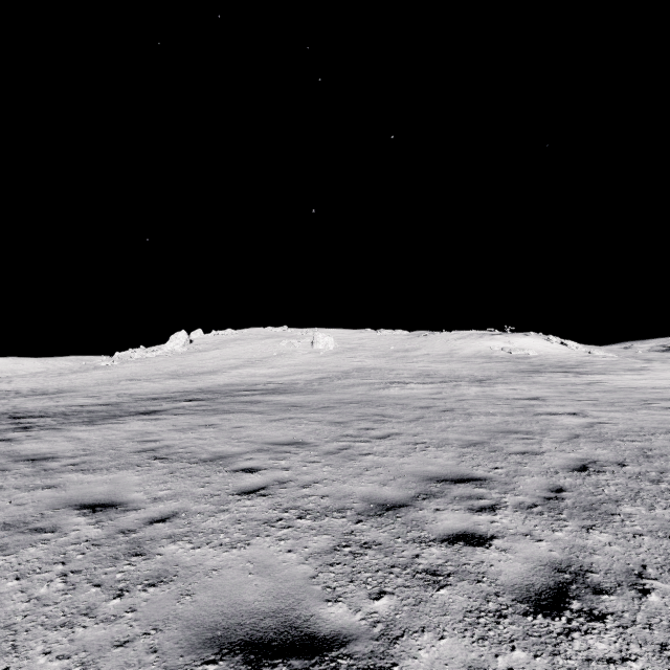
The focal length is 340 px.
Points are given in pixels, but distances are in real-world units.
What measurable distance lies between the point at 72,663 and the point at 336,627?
6.25 feet

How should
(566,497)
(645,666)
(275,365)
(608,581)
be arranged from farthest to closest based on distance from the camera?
(275,365) > (566,497) > (608,581) > (645,666)

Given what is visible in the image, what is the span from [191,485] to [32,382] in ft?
136

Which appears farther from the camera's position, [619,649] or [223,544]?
[223,544]

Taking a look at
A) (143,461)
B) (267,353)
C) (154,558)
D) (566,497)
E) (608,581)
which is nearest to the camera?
(608,581)

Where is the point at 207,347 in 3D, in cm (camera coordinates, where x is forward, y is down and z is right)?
(4941, 178, -1876)

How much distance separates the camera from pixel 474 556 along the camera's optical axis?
11.6 ft

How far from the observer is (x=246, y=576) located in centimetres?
330

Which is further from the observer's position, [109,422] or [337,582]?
[109,422]

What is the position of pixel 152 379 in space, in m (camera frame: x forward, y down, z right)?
(31.27, 4.15, -17.05)

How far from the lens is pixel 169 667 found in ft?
7.68

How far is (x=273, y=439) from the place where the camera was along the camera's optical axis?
8773 millimetres

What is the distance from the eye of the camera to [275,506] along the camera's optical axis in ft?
15.9

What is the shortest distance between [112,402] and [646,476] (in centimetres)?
2153

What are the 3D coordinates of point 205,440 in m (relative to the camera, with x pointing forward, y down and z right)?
(8.89, 2.79, -3.43)

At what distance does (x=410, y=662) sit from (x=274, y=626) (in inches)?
42.0

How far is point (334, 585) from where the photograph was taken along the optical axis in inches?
123

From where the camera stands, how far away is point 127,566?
11.5 ft

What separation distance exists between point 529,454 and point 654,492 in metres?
2.10

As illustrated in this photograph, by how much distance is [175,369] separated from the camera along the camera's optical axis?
3700 cm

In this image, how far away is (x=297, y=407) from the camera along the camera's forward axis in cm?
1367

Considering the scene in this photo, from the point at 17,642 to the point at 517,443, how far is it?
27.9 ft

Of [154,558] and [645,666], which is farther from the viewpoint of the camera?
[154,558]
